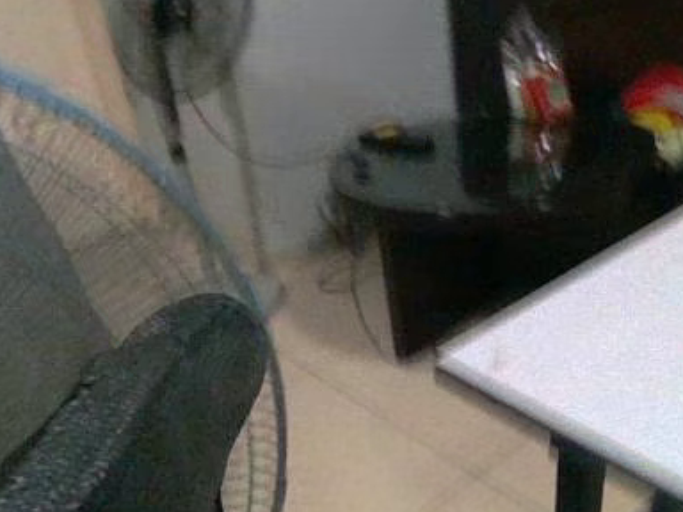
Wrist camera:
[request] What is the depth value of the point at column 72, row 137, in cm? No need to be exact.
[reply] approx. 37 cm
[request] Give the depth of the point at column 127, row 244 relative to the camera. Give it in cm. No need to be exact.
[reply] approx. 39 cm
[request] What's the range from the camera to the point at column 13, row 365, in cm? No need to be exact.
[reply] approx. 36 cm
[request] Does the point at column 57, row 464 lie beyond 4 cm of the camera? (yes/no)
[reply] yes
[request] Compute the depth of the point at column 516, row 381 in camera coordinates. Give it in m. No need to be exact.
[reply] approx. 0.43 m
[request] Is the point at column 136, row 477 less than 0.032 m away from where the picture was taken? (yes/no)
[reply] no
